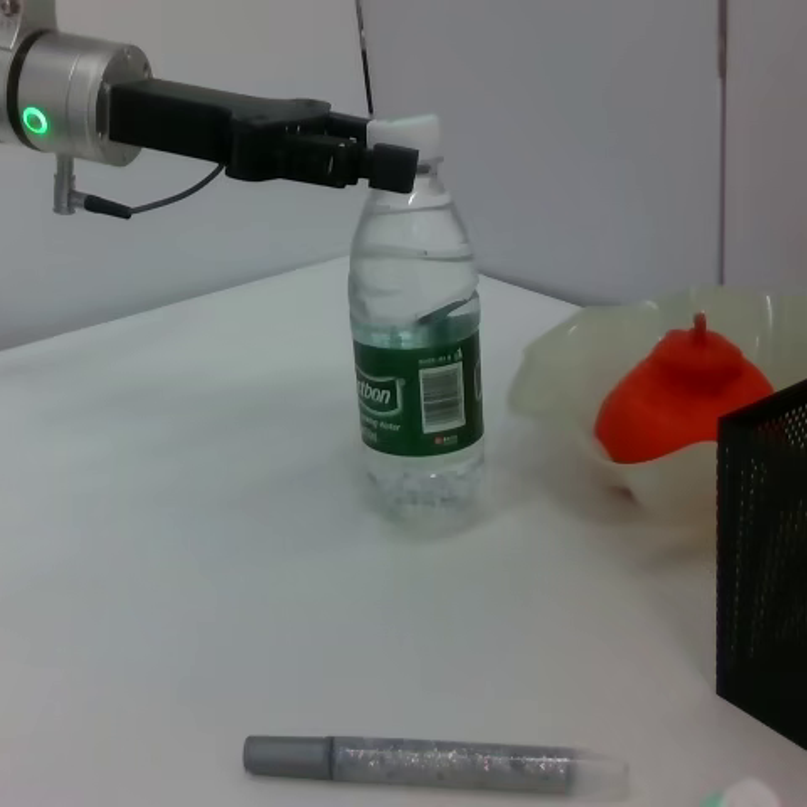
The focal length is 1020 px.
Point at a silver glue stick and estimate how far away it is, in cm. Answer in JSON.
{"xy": [437, 765], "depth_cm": 34.4}
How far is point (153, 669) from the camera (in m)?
0.432
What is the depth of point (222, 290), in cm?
95.9
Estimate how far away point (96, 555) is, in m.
0.530
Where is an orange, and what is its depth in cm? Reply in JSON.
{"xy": [673, 395], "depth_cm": 47.9}
